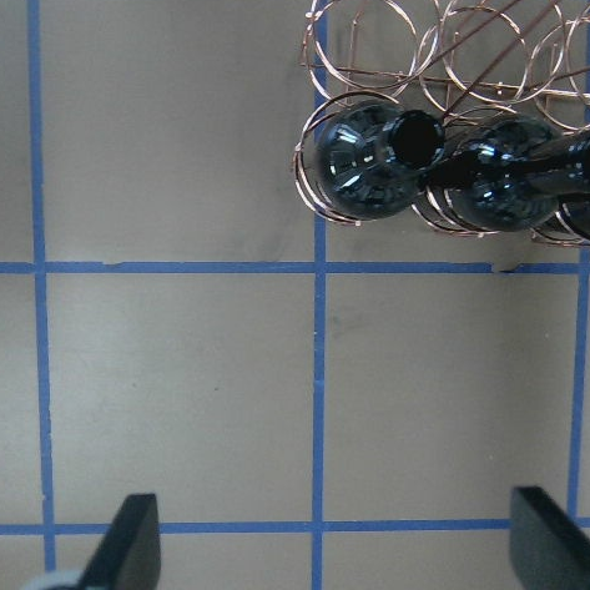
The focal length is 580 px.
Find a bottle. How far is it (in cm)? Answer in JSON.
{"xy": [393, 147], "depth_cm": 25.3}
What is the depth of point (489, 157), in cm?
34.1
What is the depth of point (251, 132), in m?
0.499
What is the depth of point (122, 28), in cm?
48.8
